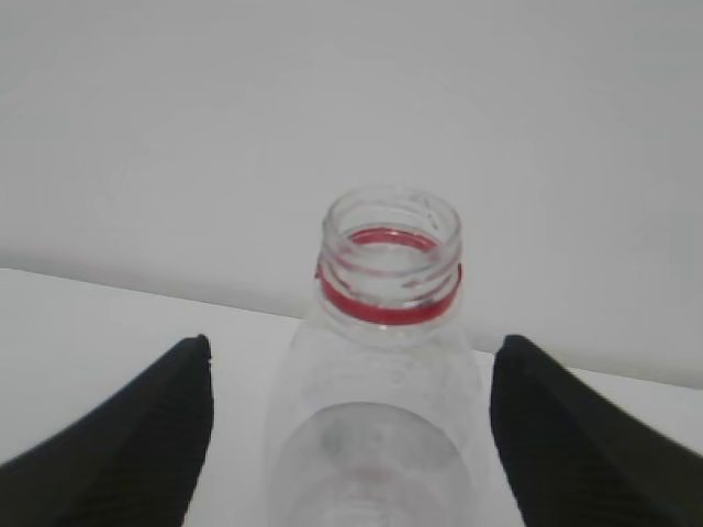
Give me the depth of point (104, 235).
approximately 43.5 cm
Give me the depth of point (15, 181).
approximately 42.3 cm
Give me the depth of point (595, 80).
approximately 28.5 cm
